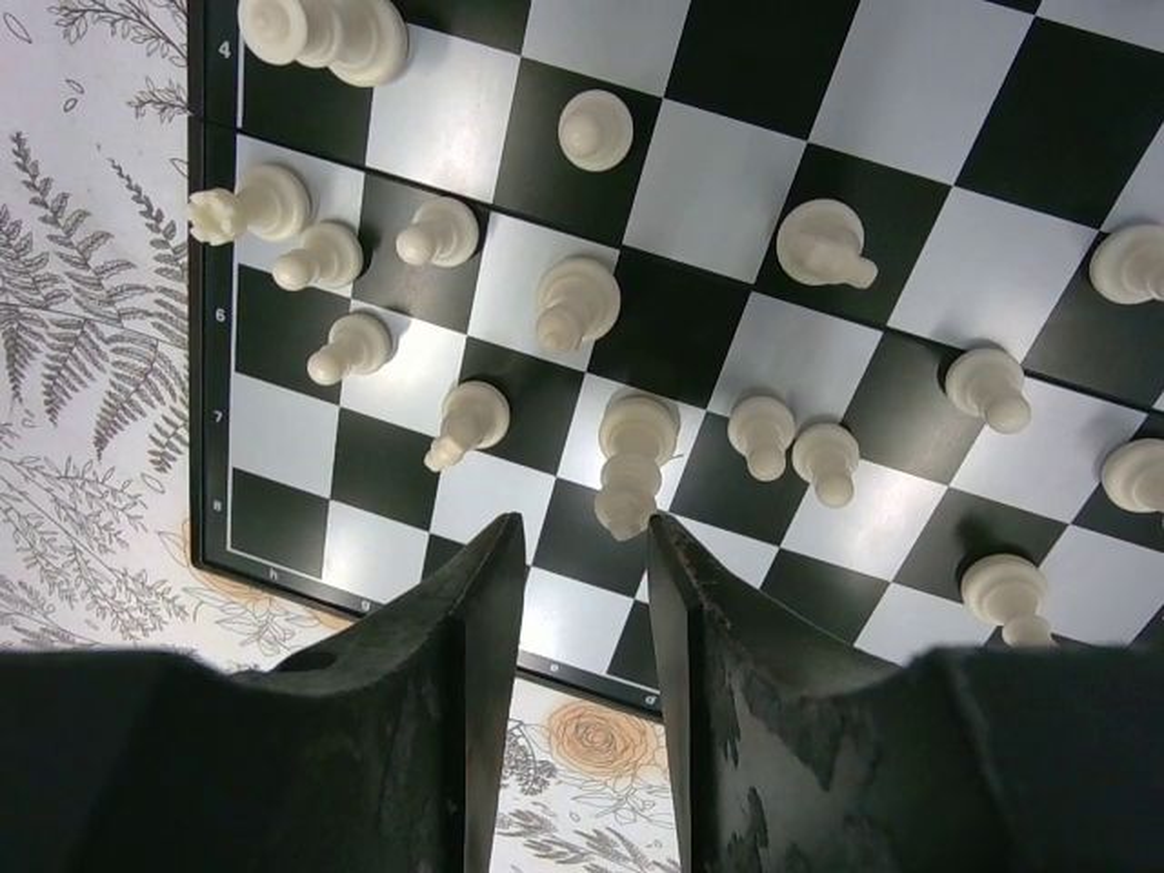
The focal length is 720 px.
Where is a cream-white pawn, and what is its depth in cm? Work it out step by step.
Pixel: (357, 350)
Edges: (338, 318), (355, 374)
Apparent span = √((355 − 338)² + (374 − 318)²) = 59 px
Physical span ≈ 1.5 cm
Distance from the camera = focal length × physical span / apparent span = 720 × 1.5 / 59 = 18.3 cm
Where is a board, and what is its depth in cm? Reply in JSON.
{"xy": [988, 135], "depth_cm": 14.2}
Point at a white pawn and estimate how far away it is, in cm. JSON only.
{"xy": [984, 381], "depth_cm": 15.3}
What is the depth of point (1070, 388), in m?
0.16
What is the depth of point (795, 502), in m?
0.18
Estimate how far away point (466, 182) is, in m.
0.16
